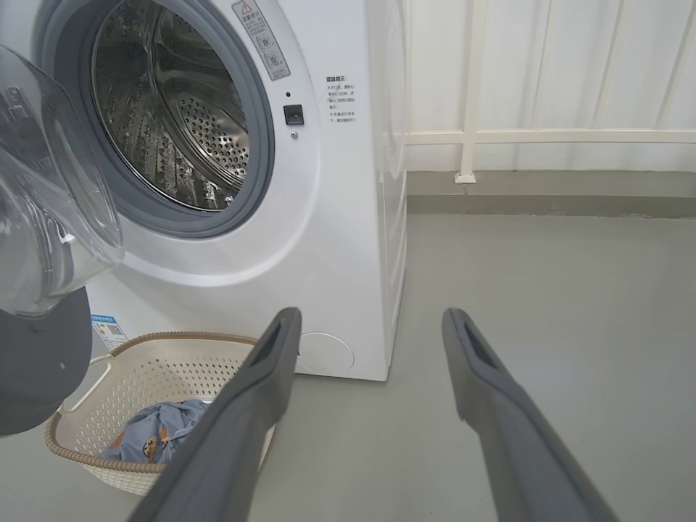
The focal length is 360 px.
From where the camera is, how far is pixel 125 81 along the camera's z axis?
63.1 cm

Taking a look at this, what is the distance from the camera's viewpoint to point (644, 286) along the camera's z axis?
776mm

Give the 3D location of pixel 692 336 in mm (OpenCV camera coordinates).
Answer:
(634, 140, 636)

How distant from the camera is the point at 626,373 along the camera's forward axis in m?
0.591

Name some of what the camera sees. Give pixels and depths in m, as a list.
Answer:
- basket (136, 377): 0.602 m

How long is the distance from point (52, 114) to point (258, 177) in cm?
21.1

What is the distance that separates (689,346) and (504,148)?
832 millimetres

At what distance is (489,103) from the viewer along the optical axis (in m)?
1.121

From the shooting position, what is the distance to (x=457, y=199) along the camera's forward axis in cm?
115.5

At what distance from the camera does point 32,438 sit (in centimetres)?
60.8

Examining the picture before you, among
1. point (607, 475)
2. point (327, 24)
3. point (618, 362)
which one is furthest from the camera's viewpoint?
point (618, 362)

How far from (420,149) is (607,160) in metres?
0.624

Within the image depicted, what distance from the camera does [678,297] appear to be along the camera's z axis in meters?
0.730

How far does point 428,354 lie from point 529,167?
2.993 feet

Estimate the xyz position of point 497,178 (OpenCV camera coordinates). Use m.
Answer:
(0.506, -0.280, 1.220)

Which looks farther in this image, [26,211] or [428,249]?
[428,249]

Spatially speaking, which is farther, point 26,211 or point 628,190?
point 628,190

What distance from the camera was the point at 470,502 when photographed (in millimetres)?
457
